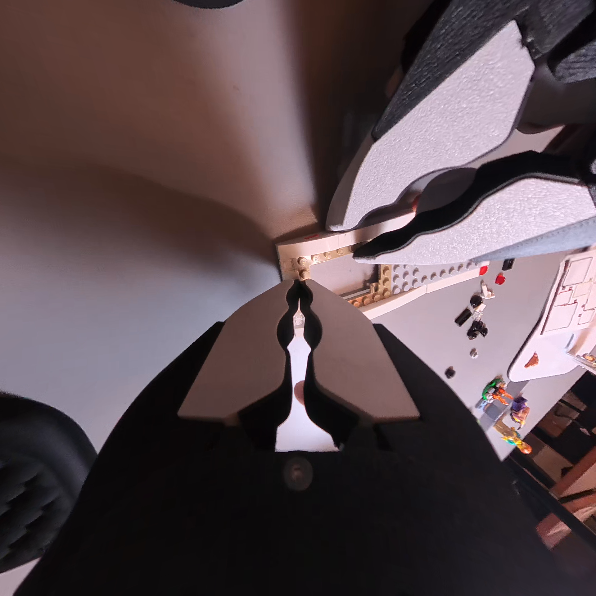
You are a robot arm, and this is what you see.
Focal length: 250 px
Given the point at x=178, y=512 and the point at x=200, y=60, return the one farther from the camera.
A. the point at x=178, y=512
B. the point at x=200, y=60
B. the point at x=200, y=60

Given the point at x=338, y=496 and the point at x=271, y=265, return the one farther from the camera.
A. the point at x=338, y=496
B. the point at x=271, y=265
B. the point at x=271, y=265

Given the point at x=580, y=527 and the point at x=134, y=358, return the one farther from the camera.
A. the point at x=134, y=358
B. the point at x=580, y=527
B. the point at x=580, y=527

I need to know if the point at x=485, y=112 is closer than 200 mm to the camera.
A. No
B. Yes
B. Yes

